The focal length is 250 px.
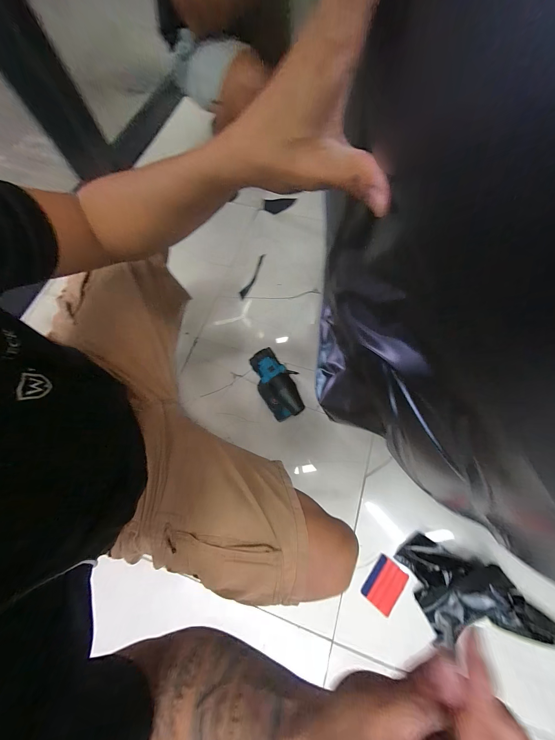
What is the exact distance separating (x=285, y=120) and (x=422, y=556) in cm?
79.4

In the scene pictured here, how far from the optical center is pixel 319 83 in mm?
126

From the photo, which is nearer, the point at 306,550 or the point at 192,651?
the point at 192,651

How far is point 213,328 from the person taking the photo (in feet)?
2.74

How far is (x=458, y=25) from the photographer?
0.16 m

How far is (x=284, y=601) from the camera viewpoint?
0.35 m

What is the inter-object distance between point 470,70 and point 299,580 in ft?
1.80

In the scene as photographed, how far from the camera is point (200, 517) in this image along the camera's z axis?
36.3 cm

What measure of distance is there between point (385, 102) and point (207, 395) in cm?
69.4

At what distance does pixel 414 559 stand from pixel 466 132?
30.08 inches

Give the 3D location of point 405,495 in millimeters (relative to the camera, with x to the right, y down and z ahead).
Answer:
(331, 324, 649)

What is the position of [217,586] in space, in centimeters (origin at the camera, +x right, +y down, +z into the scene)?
(-8.5, 30.6, 35.5)

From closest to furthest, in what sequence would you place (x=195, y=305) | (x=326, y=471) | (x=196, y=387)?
(x=326, y=471), (x=196, y=387), (x=195, y=305)

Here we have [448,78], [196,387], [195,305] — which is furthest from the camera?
[195,305]

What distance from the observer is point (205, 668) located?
235mm

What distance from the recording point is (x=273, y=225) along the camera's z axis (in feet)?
3.25

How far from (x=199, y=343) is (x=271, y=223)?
56.9 centimetres

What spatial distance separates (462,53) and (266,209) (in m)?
1.01

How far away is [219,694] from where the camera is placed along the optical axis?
0.704 ft

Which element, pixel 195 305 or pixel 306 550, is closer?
pixel 306 550

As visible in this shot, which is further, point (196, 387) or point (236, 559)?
point (196, 387)

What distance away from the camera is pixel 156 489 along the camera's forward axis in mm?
367

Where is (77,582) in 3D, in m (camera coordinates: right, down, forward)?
(-0.229, 0.242, 0.287)
